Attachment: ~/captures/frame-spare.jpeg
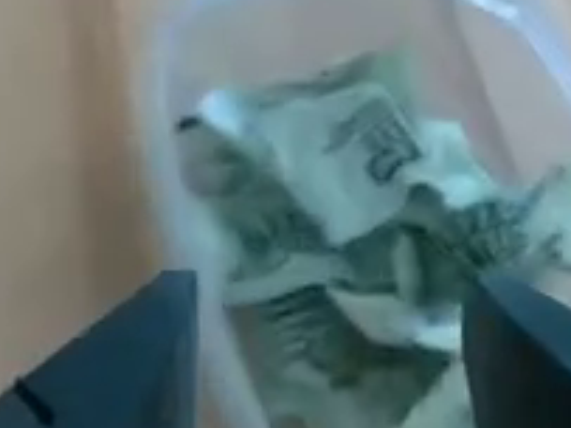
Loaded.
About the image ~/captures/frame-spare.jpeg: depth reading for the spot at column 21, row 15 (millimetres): 221
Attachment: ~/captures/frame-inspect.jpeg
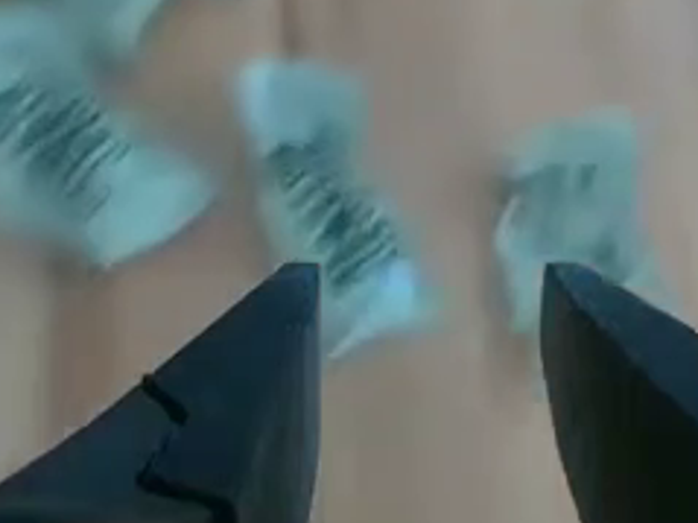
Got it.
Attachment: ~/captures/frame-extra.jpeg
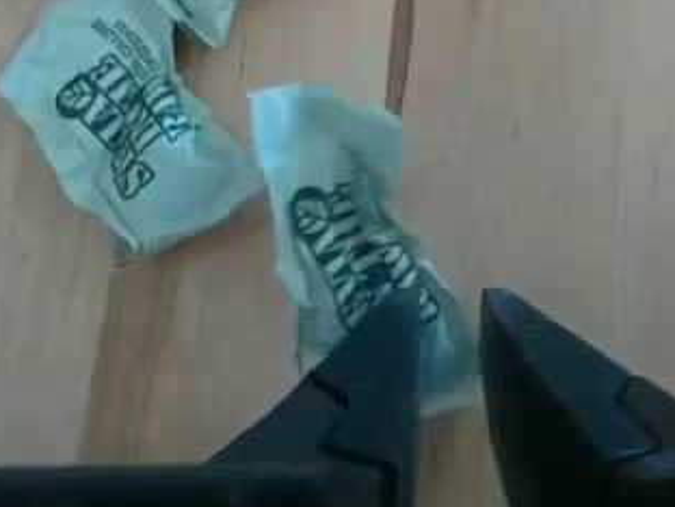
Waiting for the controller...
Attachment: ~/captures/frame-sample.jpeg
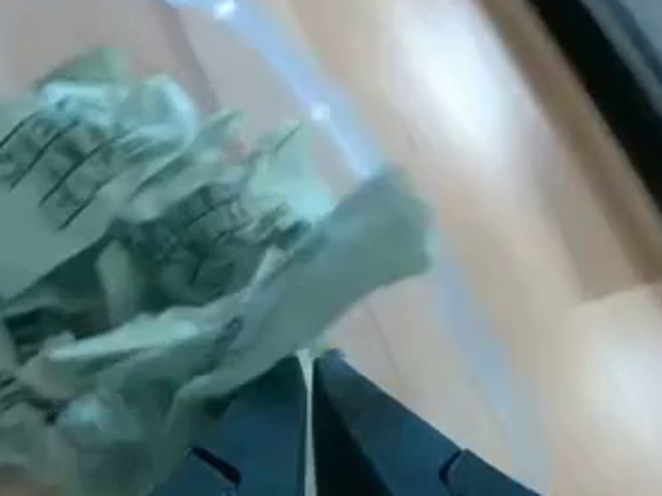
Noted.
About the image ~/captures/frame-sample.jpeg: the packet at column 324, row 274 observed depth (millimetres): 112
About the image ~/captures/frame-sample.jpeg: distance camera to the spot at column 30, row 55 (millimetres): 183
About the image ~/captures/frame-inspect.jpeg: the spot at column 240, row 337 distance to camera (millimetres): 85
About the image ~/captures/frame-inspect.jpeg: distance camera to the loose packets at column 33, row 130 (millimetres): 162
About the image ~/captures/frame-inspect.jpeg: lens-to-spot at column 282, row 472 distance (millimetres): 79
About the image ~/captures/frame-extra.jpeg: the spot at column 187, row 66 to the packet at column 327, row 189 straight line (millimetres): 41
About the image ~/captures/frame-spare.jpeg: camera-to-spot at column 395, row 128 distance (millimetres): 182
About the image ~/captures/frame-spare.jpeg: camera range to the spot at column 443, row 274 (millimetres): 179
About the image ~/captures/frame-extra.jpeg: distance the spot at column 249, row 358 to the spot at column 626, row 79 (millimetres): 79
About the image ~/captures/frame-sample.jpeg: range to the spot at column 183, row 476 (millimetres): 67
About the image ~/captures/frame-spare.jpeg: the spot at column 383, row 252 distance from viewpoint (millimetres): 181
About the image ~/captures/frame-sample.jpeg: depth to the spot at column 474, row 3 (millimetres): 266
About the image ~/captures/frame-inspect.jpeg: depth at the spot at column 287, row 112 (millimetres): 173
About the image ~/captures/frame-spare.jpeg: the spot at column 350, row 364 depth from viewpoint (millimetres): 184
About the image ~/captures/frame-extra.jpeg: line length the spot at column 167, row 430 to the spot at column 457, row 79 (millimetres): 75
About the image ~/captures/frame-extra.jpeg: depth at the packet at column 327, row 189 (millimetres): 106
